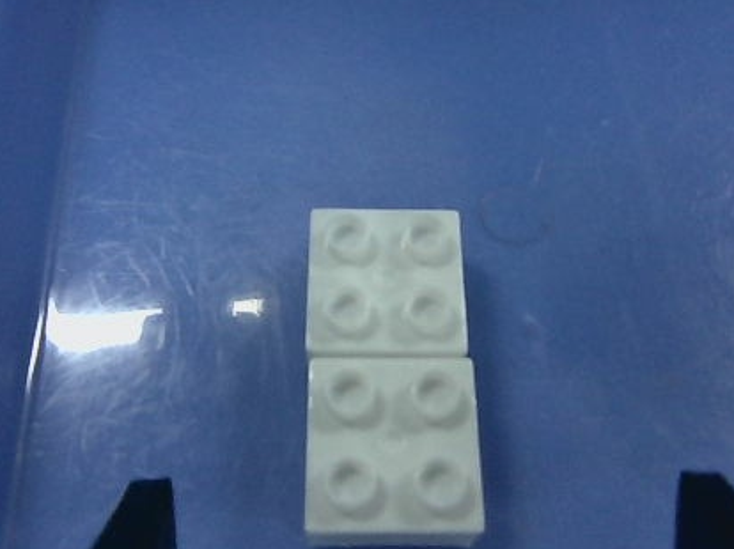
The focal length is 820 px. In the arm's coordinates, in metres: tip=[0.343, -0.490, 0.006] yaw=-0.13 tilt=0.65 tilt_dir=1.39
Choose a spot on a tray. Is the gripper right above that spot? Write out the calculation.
Tray: pixel (601, 16)
Where the gripper would land: (422, 500)
Gap right in the picture ≈ 0.058 m
Gap up in the picture ≈ 0.129 m
Picture right, in the arm's axes = (cos(yaw), sin(yaw)) = (cos(-0.13), sin(-0.13)) = (0.992, -0.130)
Picture up, in the arm's axes = (-sin(yaw), cos(yaw)) = (0.130, 0.992)
Move = gap right · picture right + gap up · picture up = 0.058 · (0.992, -0.130) + 0.129 · (0.130, 0.992) = (0.074, 0.120) m
New position = tip + move = (0.343, -0.490) + (0.074, 0.120) = (0.417, -0.370) m
Length of the move = √(0.074² + 0.120²) = 0.141 m
Lined up (within 0.02 m)? 0.141 ≥ 0.02, so no
